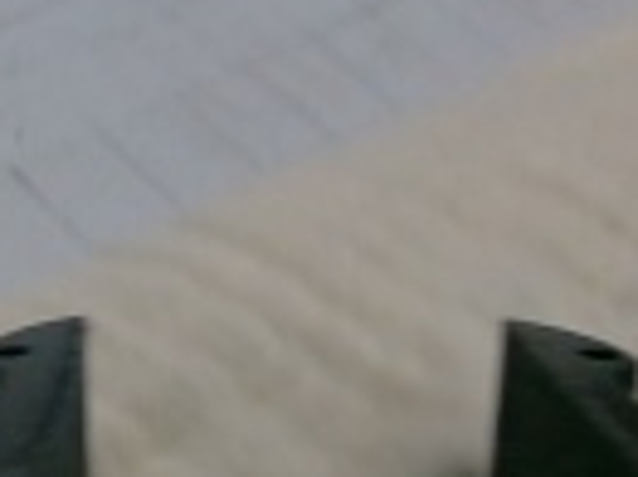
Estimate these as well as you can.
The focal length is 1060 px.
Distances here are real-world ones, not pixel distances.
Between the spot at pixel column 469, row 352 and the spot at pixel column 265, row 70, the distance is 100 mm.
Between the spot at pixel column 387, row 255 and the spot at pixel column 523, row 450, the distance is 57 mm.
Between the spot at pixel column 226, row 474 and the spot at pixel column 206, row 51, the distance is 125 mm.
From the viewpoint of this photo, the spot at pixel column 206, row 51 is 216 mm away.
The depth of the spot at pixel column 226, row 474 is 108 mm.
